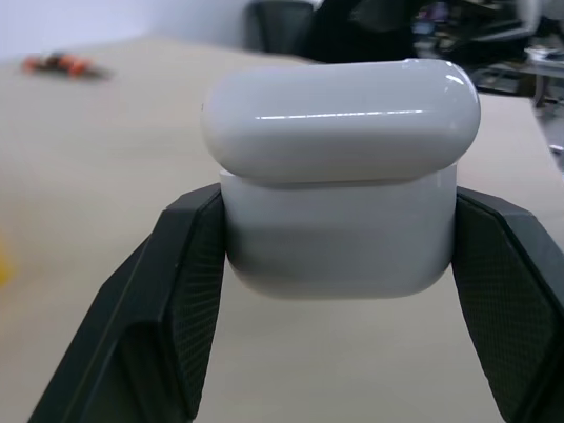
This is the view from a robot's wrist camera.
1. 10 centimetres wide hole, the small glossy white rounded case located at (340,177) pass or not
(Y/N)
Y
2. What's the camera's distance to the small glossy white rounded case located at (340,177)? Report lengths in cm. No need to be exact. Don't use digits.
Eight centimetres
